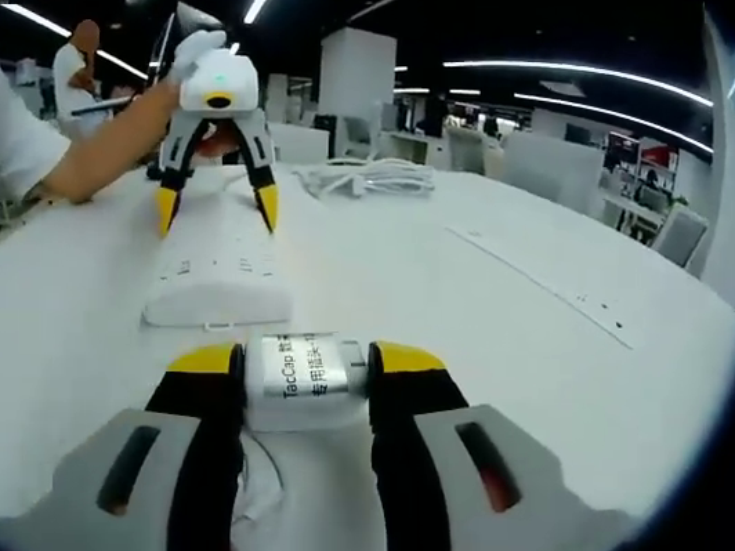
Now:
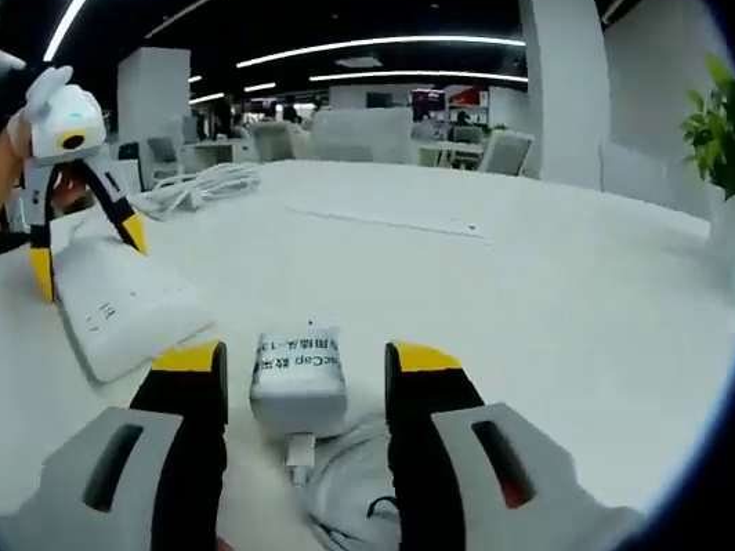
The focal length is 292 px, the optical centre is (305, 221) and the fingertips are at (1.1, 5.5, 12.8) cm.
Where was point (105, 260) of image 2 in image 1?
[223, 219]
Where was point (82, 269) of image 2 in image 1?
[197, 221]
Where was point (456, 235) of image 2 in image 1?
[595, 325]
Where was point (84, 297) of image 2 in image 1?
[179, 247]
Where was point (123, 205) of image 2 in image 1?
[265, 172]
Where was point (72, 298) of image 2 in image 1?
[168, 243]
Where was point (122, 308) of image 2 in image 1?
[196, 271]
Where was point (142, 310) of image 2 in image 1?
[210, 279]
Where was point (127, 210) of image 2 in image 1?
[268, 179]
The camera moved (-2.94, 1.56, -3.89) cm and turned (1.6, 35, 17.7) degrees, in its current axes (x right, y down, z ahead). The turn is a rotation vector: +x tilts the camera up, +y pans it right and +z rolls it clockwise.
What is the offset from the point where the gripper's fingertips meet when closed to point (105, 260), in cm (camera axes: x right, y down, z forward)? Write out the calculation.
Same point in image 1: (223, 219)
Lens distortion: too large to triangulate
Estimated depth ≈ 20.7 cm
Right of the camera ≈ -17.2 cm
Down from the camera ≈ 3.3 cm
Offset = (right, down, depth) - fingertips = (-17.2, 3.3, 20.7) - (1.1, 5.5, 12.8) = (-18.3, -2.2, 7.9) cm
Would the fingertips close on that exact spot? no
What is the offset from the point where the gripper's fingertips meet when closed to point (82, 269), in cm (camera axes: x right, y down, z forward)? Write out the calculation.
Same point in image 1: (197, 221)
Lens distortion: too large to triangulate
Estimated depth ≈ 19.1 cm
Right of the camera ≈ -18.9 cm
Down from the camera ≈ 4.1 cm
Offset = (right, down, depth) - fingertips = (-18.9, 4.1, 19.1) - (1.1, 5.5, 12.8) = (-20.0, -1.4, 6.3) cm
Would the fingertips close on that exact spot? no
